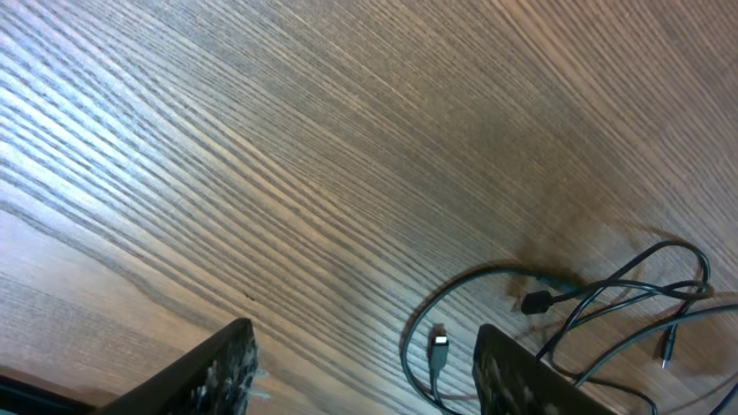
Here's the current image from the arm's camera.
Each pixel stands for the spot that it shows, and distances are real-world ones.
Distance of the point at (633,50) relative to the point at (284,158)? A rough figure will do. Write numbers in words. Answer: Eighteen centimetres.
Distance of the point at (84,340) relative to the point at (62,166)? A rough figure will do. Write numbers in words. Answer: Twelve centimetres.
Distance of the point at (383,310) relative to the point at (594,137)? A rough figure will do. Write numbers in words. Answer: Sixteen centimetres.
